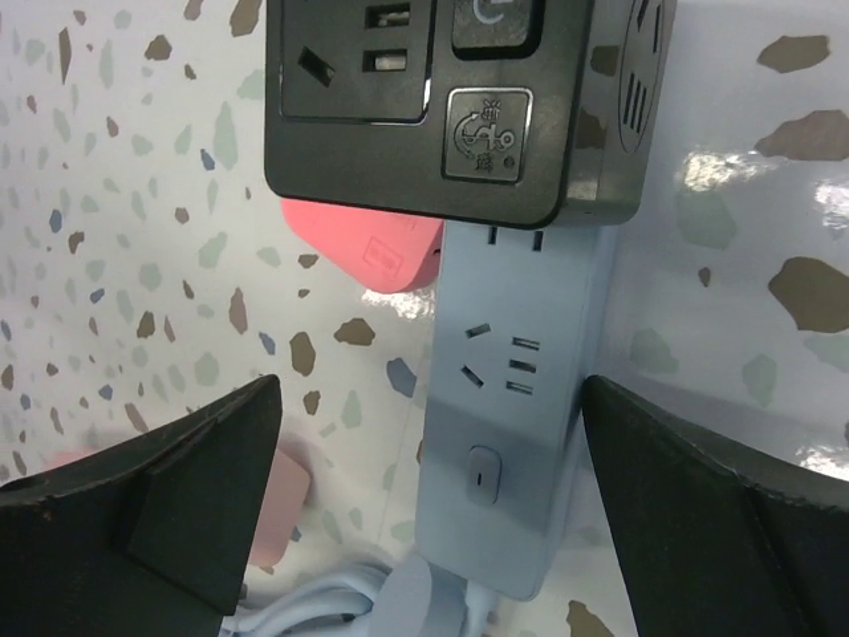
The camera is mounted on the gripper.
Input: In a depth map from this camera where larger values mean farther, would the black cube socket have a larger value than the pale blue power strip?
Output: No.
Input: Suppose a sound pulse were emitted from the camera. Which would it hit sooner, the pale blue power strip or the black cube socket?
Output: The black cube socket.
